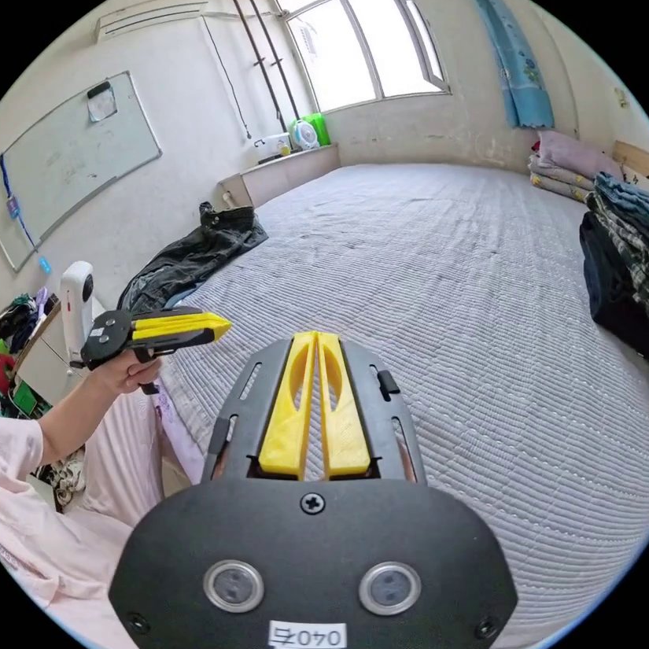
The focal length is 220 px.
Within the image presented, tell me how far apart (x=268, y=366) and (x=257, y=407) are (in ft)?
0.068

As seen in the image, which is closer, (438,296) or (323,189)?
(438,296)

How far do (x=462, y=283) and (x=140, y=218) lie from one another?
1804 millimetres

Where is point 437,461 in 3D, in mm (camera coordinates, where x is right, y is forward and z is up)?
(122, 190, -145)

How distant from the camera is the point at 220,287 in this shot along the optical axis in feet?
1.994

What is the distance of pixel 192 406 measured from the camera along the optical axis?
0.325 meters

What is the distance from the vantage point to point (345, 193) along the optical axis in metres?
1.061

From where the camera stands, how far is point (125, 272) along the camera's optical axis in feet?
3.673

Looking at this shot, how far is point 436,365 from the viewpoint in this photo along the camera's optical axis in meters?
0.276

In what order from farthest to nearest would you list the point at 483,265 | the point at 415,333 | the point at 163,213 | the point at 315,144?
the point at 315,144 > the point at 163,213 > the point at 483,265 > the point at 415,333

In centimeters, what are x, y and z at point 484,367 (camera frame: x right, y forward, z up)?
(21.7, 25.1, -5.7)

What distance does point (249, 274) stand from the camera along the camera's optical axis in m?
0.619

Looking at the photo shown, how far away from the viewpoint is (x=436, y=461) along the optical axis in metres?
0.191

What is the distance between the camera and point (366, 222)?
703 mm

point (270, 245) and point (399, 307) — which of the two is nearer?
point (399, 307)

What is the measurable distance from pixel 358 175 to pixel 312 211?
76.1 cm

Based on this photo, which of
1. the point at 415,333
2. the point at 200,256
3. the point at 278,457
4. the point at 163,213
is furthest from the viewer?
the point at 163,213

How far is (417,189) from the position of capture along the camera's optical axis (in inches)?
35.61

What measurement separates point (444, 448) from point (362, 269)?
39.5cm

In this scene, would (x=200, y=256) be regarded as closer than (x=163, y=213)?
Yes

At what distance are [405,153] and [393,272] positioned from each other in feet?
5.982

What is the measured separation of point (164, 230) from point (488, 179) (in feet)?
6.978

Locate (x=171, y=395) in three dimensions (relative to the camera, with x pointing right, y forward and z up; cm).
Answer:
(-29.9, 35.4, -13.6)
